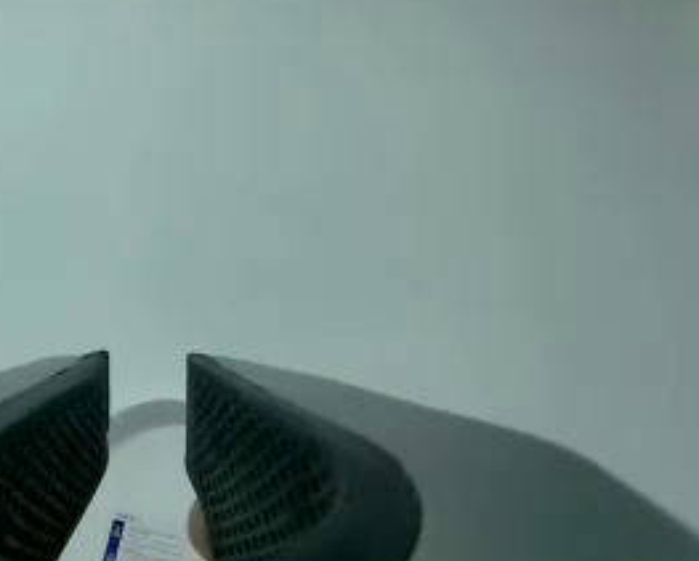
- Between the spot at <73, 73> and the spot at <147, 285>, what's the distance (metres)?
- Just about 0.512 m.
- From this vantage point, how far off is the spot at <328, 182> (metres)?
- It's roughly 0.727 m from the lens.
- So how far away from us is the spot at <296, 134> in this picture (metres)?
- I'd estimate 0.728 m.
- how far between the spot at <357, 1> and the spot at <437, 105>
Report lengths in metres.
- Around 0.308 m, point to point.
